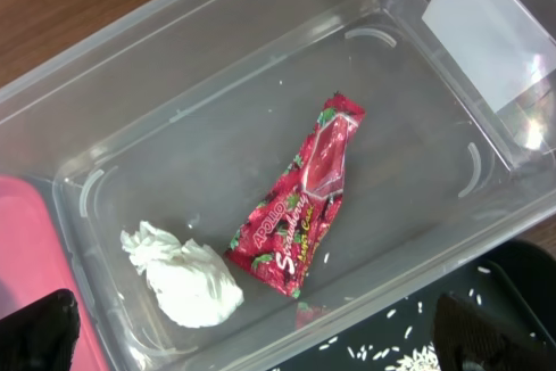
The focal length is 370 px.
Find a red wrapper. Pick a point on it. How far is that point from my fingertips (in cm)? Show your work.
Where the fingertips would meet: pixel (254, 308), depth ≈ 9.5 cm
Red wrapper: pixel (274, 244), depth ≈ 24.2 cm
Forward = object depth − fingertip depth = 24.2 − 9.5 = 14.7 cm
Right of the fingertips ≈ 1.3 cm
Down from the fingertips ≈ 1.2 cm
Total distance = √(forward² + right² + down²) = √(14.7² + 1.3² + 1.2²) = 14.8 cm
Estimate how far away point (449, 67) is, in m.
0.260
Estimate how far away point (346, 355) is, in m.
0.231
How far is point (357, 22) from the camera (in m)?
0.284
